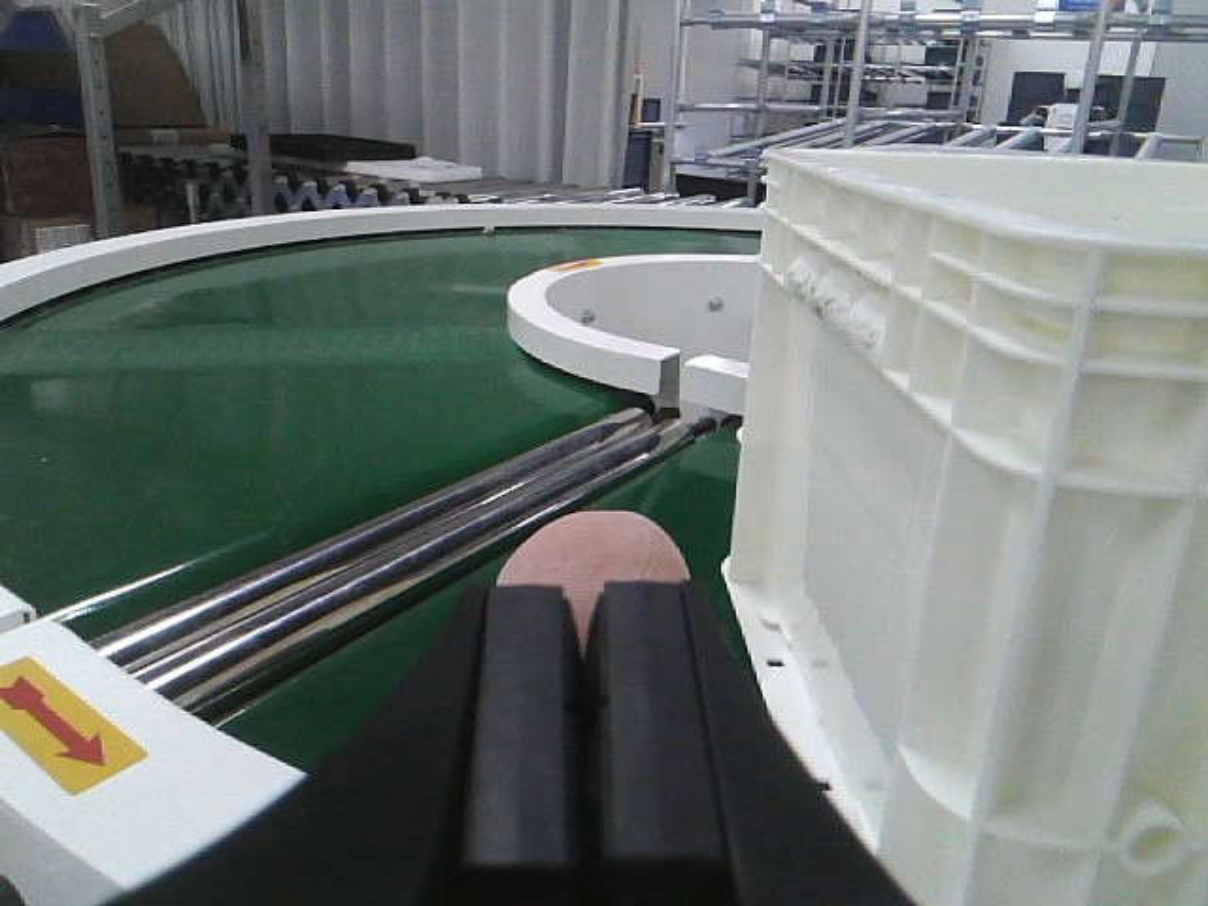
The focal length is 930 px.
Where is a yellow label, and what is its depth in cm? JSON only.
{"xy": [61, 731], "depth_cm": 31.6}
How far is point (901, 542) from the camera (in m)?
0.303
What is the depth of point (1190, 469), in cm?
19.7
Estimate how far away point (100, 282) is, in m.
1.121
